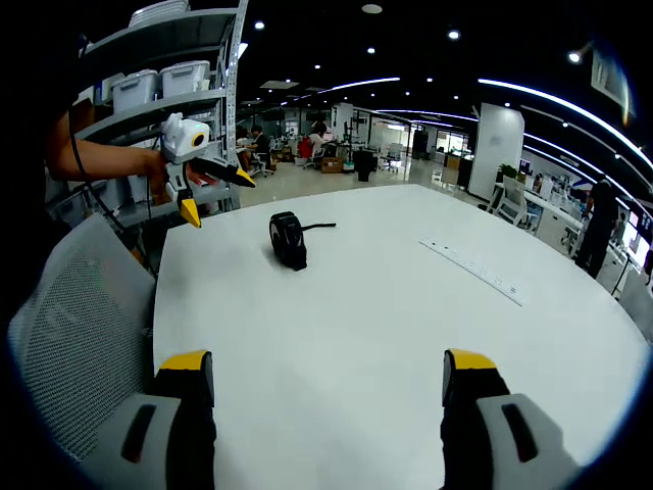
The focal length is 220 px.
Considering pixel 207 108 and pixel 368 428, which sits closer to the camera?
pixel 368 428

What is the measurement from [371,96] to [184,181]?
682.6 centimetres

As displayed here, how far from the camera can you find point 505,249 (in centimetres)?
49.1

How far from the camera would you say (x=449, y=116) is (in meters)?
4.518

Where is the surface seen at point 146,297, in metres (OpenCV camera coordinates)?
(-0.343, 0.086, 0.289)

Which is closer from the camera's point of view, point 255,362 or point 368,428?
point 368,428

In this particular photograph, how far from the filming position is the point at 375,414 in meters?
0.172

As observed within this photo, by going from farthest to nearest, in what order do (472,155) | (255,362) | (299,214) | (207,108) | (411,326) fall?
(472,155)
(207,108)
(299,214)
(411,326)
(255,362)

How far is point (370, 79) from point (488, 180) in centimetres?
375.6

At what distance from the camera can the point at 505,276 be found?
37.9 centimetres

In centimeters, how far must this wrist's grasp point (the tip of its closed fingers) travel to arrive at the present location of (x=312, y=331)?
15.3

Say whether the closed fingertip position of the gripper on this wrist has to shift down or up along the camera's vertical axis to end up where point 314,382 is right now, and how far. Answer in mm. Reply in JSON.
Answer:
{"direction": "down", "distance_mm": 82}

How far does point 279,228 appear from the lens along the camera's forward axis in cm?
36.9

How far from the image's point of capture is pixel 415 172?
4.812 meters

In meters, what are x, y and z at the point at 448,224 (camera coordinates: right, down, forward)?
(0.380, -0.088, 0.613)

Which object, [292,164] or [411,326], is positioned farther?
[292,164]

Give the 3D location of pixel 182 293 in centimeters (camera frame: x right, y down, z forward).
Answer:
(-25.6, 7.3, 30.7)

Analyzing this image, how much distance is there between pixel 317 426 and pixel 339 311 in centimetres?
16.6

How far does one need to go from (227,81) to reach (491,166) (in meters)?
5.389

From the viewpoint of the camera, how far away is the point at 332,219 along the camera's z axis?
58.3cm

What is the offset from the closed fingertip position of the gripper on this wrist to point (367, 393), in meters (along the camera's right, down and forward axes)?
(0.037, 0.092, 0.069)

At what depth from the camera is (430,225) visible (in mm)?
595

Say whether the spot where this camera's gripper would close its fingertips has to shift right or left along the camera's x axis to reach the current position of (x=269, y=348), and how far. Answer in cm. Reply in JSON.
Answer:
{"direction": "left", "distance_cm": 7.8}

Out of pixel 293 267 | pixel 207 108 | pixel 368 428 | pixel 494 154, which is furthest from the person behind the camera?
pixel 494 154

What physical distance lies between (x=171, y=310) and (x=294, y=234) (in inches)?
9.85

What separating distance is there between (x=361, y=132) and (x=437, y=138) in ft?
7.258

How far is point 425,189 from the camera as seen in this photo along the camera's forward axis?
1.011 metres
